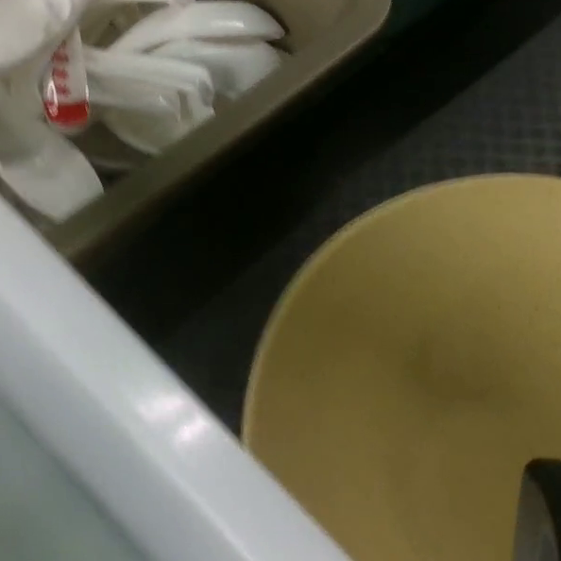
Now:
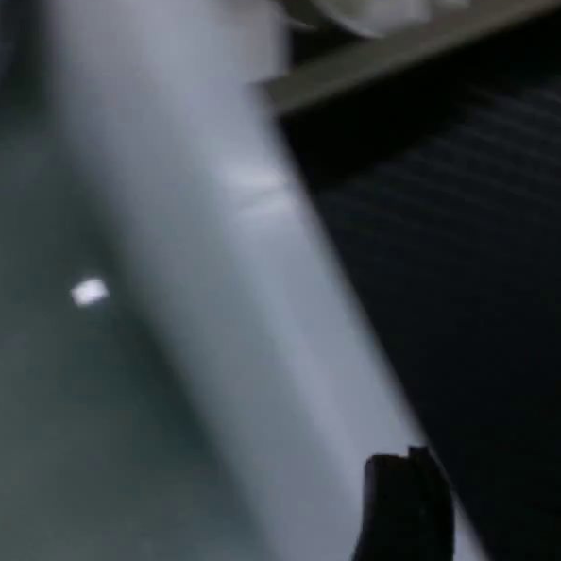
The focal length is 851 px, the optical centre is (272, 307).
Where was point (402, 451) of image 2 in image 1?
on the gripper
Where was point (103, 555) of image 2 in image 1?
out of view
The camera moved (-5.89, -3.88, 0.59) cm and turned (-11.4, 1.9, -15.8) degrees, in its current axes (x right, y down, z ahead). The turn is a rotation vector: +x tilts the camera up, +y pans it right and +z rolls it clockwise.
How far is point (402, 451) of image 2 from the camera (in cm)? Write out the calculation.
Same point in image 1: it moves with the camera, so can't triangulate
Depth ≈ 21.4 cm
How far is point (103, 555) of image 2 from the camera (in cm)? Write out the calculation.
Same point in image 1: out of view, so can't triangulate
Depth ≈ 32.9 cm
